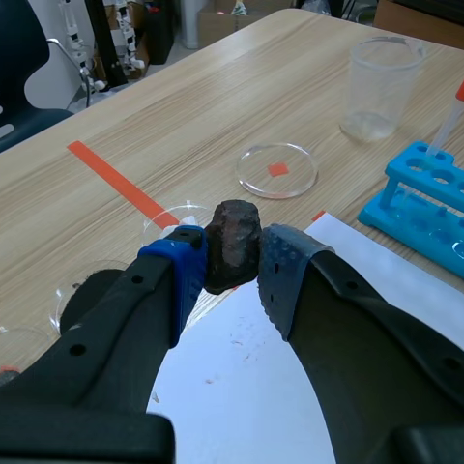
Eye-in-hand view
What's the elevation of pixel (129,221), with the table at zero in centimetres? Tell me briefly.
Relative to the table, the height of pixel (129,221) is 0.0 cm.
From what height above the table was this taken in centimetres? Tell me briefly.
The lens's height over the table is 29.8 cm.
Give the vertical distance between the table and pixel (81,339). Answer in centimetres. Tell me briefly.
Pixel (81,339) is 22.4 cm above the table.
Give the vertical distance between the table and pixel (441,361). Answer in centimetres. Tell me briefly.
Relative to the table, the height of pixel (441,361) is 22.2 cm.
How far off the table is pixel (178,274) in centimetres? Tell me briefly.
Relative to the table, the height of pixel (178,274) is 19.8 cm.
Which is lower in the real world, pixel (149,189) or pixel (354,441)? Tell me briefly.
The one that's lower is pixel (149,189).
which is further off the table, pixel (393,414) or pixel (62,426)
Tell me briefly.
The one that's higher is pixel (62,426).
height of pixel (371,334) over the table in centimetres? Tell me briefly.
Measured up from the table, pixel (371,334) is at 21.3 cm.
